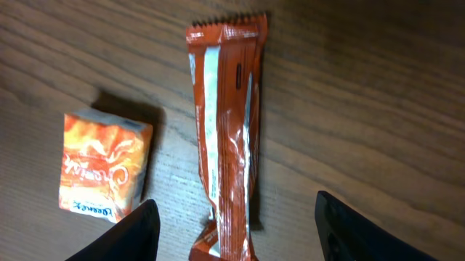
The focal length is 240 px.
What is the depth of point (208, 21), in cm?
14.7
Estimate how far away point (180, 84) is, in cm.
16.0
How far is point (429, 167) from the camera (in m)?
0.160
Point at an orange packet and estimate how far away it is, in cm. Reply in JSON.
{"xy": [107, 138], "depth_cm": 14.6}
